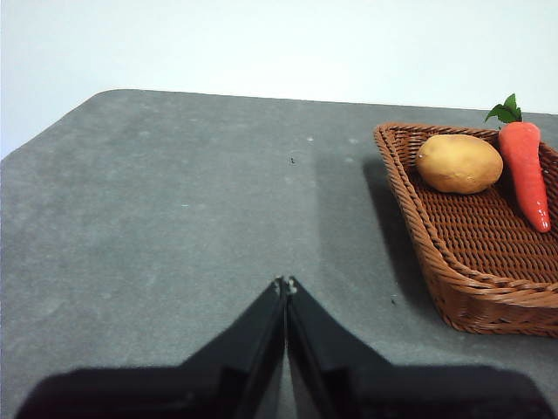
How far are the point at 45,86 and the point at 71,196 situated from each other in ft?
1.437

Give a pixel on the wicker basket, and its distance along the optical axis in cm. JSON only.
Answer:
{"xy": [472, 279], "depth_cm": 23.3}

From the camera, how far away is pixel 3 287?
28.1cm

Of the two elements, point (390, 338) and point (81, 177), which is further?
point (81, 177)

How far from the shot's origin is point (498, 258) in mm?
336

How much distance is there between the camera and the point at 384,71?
690 mm

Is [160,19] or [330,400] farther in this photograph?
[160,19]

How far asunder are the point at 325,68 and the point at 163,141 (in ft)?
1.066

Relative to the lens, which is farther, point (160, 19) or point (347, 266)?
point (160, 19)

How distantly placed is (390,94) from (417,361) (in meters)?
0.558

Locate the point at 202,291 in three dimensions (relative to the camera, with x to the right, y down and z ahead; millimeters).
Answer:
(-61, 60, 291)

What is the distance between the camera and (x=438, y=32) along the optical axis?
0.660 metres

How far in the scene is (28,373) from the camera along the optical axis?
0.228 metres

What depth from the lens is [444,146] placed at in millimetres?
406

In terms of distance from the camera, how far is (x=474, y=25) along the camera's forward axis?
2.147ft

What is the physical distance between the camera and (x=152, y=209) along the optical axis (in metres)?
0.377

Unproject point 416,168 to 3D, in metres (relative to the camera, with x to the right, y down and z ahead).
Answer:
(0.151, -0.047, 0.458)

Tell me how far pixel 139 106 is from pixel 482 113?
0.594 metres
